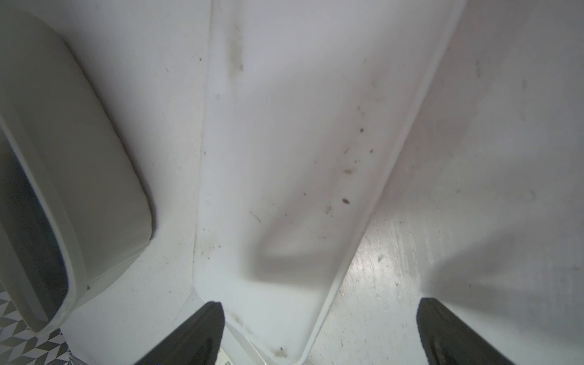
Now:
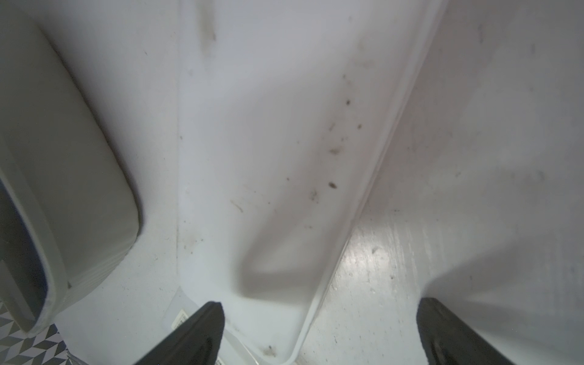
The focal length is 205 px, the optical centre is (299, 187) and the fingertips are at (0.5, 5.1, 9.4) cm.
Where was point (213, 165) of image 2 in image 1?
[231, 177]
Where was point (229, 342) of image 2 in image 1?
[240, 345]
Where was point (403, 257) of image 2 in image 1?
[407, 266]
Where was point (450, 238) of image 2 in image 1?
[451, 249]
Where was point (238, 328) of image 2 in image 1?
[250, 329]
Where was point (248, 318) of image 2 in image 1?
[259, 317]
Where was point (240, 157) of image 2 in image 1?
[257, 170]
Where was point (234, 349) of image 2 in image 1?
[245, 351]
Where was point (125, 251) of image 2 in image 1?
[137, 254]
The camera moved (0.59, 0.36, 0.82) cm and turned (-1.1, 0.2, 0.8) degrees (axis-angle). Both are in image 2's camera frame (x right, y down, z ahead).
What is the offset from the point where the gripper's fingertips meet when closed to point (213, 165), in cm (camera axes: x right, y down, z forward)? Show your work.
Match in image 1: (231, 177)
Lens distortion: small
With the camera's turn undone = (231, 177) rotated by (1.1, -0.2, -0.8) degrees = (230, 174)
Parallax in x = 230 - 213 = 17 px
Pixels from centre = 230 - 299 = -69 px
Depth = (focal length × move right - pixels from centre × move ahead) / parallax = (205 × 0.59 - (-69) × 0.82) / 17 = (120.95 - (-56.58)) / 17 = 177.53 / 17 = 10.4 cm
Right of the camera = (x - centre x) × depth / focal length = (213 - 299) × 10.4 / 205 = -4.4 cm
Down from the camera = (y - centre y) × depth / focal length = (165 - 187) × 10.4 / 205 = -1.1 cm
Offset = (right, down, depth) - fingertips = (-4.4, -1.1, 10.4) - (0.5, 5.1, 9.4) = (-4.9, -6.2, 1.0) cm
Between the fingers? no
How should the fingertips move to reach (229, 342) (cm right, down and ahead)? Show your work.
Match in image 1: (240, 345)
Lens distortion: small, but non-square pixels can throw off triangulation
Estimated depth ≈ 14.2 cm
Right of the camera ≈ -4.9 cm
Down from the camera ≈ 10.1 cm
Offset = (right, down, depth) - fingertips = (-4.9, 10.1, 14.2) - (0.5, 5.1, 9.4) = (-5.4, 5.0, 4.8) cm
Between the fingers? no
